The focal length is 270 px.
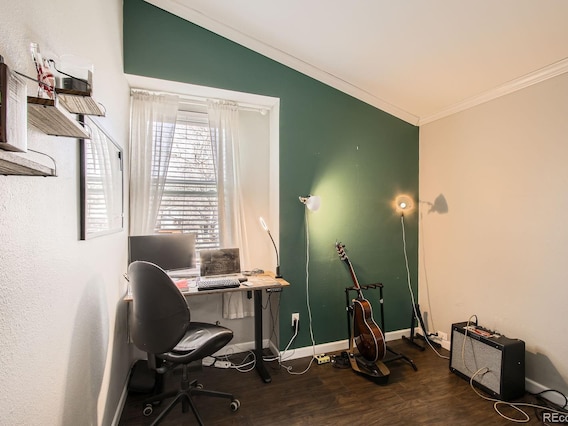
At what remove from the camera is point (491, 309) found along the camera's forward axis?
8.12 feet

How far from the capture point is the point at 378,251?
3.10 meters

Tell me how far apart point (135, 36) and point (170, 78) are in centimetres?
40

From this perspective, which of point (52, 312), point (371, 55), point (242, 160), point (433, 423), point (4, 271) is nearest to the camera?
point (4, 271)

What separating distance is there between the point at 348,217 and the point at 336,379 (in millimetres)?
1530

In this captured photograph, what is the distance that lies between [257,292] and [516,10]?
8.95ft

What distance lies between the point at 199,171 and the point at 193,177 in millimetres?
85

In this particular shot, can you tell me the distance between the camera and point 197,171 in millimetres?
2794

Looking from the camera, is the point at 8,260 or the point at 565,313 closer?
the point at 8,260

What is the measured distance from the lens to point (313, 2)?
2005mm

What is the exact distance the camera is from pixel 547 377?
2.09m

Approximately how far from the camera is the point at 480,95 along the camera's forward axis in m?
2.54

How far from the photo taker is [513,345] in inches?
82.3

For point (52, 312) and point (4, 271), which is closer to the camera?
point (4, 271)

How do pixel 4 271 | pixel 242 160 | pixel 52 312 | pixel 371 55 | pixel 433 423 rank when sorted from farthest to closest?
pixel 242 160
pixel 371 55
pixel 433 423
pixel 52 312
pixel 4 271

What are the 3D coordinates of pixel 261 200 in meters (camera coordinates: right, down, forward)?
(-0.24, -0.13, 2.95)

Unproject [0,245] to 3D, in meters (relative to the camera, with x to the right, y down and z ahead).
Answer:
(-0.75, 0.09, 0.74)

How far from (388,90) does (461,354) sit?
8.62 ft

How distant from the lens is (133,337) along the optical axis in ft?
5.71

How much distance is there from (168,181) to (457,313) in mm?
3203

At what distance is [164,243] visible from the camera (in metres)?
2.37

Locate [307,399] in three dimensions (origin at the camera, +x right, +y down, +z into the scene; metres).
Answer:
(0.18, 1.44, 2.11)

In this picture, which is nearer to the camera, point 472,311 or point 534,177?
point 534,177
